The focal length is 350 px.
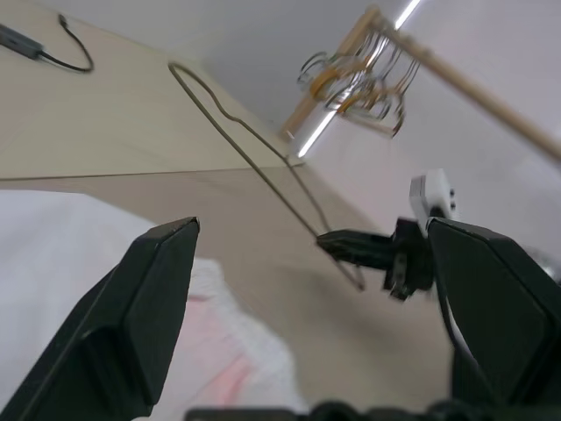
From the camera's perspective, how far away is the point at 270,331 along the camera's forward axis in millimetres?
282

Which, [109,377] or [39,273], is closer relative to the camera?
[109,377]

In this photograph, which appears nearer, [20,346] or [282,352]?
[20,346]

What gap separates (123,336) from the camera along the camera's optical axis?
2.38 inches

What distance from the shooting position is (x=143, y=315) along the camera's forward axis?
0.066 meters

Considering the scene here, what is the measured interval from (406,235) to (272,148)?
1.454ft

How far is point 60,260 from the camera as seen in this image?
0.211 m

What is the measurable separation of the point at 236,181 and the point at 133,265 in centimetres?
40.3

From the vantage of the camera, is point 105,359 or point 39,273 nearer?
point 105,359

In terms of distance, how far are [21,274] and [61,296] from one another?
0.024m

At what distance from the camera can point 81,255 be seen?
224 mm

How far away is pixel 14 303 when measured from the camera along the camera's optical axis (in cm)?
17.5

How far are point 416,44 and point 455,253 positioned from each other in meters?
0.713

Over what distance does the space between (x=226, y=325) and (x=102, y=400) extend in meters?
0.191

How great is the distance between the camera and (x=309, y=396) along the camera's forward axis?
0.249m

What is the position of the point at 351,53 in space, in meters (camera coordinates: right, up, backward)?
(0.152, 0.333, -0.726)

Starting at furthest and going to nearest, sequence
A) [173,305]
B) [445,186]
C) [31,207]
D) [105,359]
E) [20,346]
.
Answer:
[445,186]
[31,207]
[20,346]
[173,305]
[105,359]

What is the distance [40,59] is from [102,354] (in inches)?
19.28

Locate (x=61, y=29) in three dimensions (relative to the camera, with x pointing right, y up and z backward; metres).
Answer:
(-0.349, 0.293, -0.548)

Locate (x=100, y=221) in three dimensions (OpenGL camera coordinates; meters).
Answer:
(-0.134, -0.008, -0.257)

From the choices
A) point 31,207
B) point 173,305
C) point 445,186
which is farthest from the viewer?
point 445,186

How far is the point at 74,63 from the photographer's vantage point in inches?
18.55

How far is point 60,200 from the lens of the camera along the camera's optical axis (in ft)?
0.814
